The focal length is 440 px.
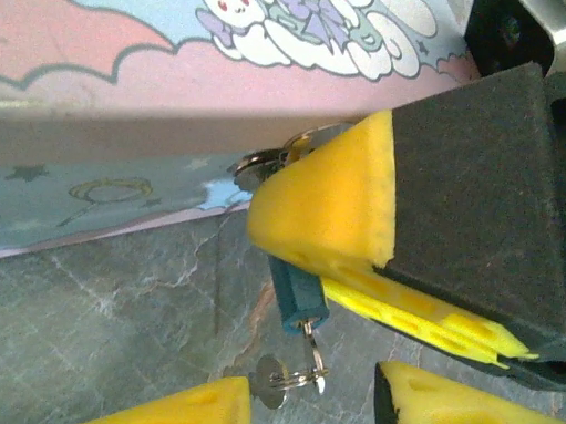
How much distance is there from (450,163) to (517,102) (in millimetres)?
20

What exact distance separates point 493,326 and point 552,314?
10 millimetres

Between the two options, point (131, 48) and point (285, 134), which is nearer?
point (131, 48)

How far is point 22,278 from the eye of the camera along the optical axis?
0.384 ft

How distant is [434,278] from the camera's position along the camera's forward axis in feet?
0.253

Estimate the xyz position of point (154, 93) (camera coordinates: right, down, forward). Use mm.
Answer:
(-20, -18, 69)

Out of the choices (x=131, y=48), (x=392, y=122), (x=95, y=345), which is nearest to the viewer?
(x=131, y=48)

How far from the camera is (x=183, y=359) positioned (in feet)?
0.443

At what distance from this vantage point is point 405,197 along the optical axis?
85 millimetres

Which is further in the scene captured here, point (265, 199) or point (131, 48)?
point (265, 199)

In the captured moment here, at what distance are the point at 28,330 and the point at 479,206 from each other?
112mm

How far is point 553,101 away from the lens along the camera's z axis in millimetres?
93

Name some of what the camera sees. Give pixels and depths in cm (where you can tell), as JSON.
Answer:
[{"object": "tin", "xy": [90, 24], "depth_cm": 6.6}, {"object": "thin metal shackle", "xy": [289, 144], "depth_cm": 9.8}, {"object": "key", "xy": [273, 382]}, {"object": "padlock", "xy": [292, 296], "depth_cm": 9.7}]

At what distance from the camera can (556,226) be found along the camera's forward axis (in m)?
0.076

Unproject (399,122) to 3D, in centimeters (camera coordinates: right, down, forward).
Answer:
(2.5, -1.9, 9.3)

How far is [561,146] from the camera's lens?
9.3 centimetres

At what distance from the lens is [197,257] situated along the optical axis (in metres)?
0.150

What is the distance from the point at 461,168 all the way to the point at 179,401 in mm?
69
